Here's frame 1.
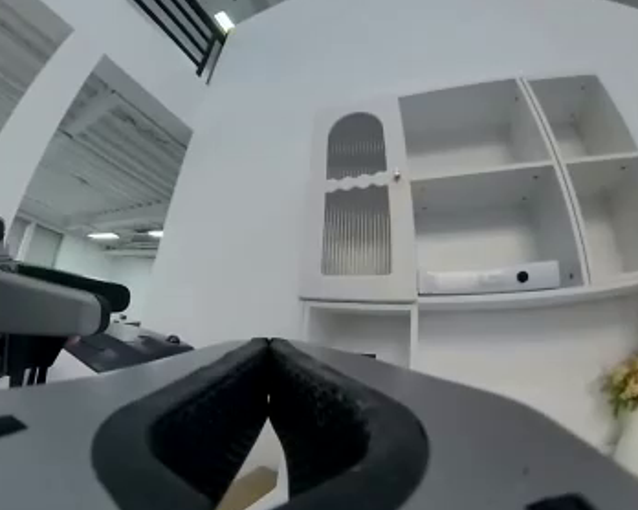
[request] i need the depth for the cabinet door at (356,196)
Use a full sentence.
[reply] The cabinet door at (356,196) is at a depth of 762 millimeters.
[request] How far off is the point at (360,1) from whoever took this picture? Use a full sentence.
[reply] The distance from the camera to the point at (360,1) is 1426 millimeters.
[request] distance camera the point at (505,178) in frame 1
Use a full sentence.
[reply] The range from the camera to the point at (505,178) in frame 1 is 677 millimeters.
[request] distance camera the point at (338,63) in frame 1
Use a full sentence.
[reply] The distance between the camera and the point at (338,63) in frame 1 comes out to 1298 millimeters.
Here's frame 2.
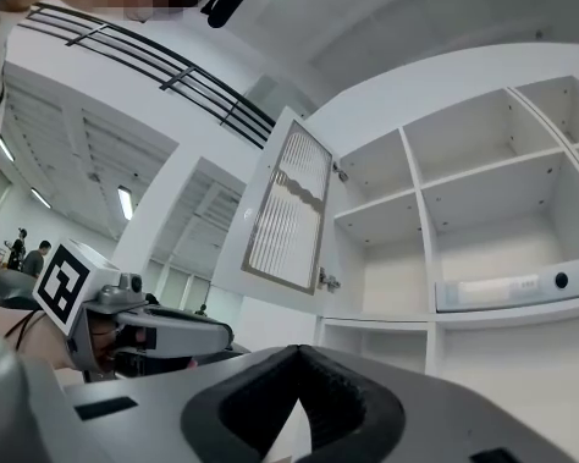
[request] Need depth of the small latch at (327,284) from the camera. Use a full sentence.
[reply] Along the camera's viewing axis, the small latch at (327,284) is 495 millimeters out.
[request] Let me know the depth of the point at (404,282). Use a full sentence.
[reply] The camera sees the point at (404,282) at a depth of 533 millimeters.
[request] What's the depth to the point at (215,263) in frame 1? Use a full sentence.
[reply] The range from the camera to the point at (215,263) in frame 1 is 1213 millimeters.
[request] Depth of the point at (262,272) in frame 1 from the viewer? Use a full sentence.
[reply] In camera coordinates, the point at (262,272) in frame 1 has a depth of 1101 millimeters.
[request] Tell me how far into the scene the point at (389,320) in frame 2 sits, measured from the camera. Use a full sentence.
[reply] Seen from the camera, the point at (389,320) in frame 2 lies at a depth of 318 millimeters.
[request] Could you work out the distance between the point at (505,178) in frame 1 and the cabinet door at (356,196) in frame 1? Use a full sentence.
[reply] The point at (505,178) in frame 1 and the cabinet door at (356,196) in frame 1 are 414 millimeters apart.
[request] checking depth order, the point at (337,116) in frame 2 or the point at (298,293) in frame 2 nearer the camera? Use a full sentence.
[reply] Of the two, the point at (337,116) in frame 2 and the point at (298,293) in frame 2, the one nearest the camera is the point at (298,293) in frame 2.
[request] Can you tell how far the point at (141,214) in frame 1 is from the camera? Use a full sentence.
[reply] Judging by eye, the point at (141,214) in frame 1 is 3598 millimeters from the camera.
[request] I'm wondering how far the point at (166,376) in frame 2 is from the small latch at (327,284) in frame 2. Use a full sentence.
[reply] The straight-line distance between the small latch at (327,284) in frame 2 and the point at (166,376) in frame 2 is 477 millimeters.
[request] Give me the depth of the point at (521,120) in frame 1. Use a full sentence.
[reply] The distance between the lens and the point at (521,120) in frame 1 is 724 millimeters.
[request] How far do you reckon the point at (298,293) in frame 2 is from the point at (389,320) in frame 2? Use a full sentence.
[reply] The point at (389,320) in frame 2 lies at a distance from the point at (298,293) in frame 2 of about 214 millimeters.
